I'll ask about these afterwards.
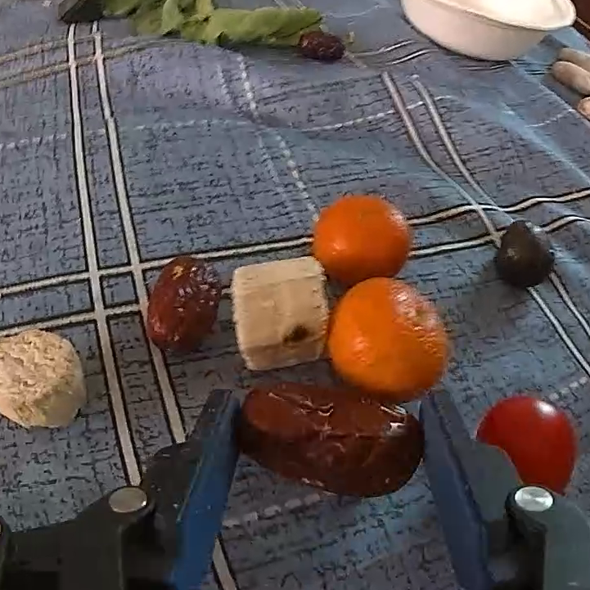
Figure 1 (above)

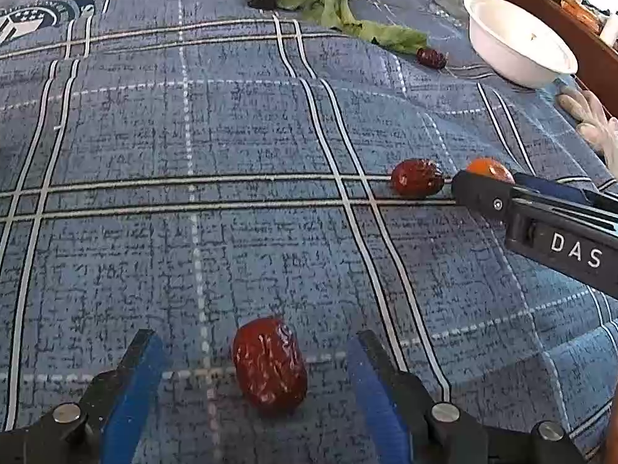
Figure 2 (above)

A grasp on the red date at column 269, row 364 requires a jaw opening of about 2.1 cm.
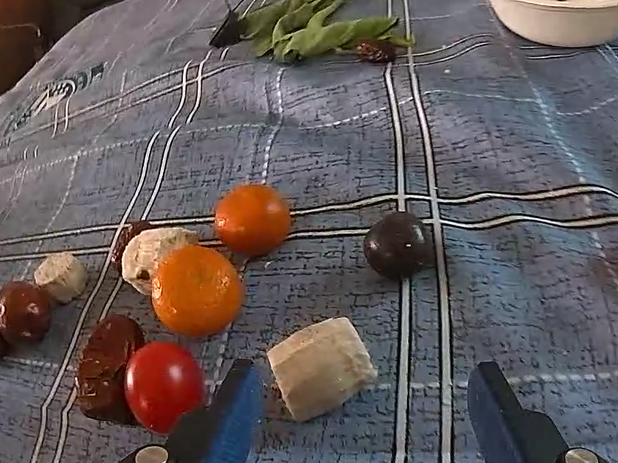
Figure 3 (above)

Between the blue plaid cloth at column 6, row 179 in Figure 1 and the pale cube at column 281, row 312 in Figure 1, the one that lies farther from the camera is the blue plaid cloth.
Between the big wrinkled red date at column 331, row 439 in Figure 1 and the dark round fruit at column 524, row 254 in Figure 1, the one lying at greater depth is the dark round fruit.
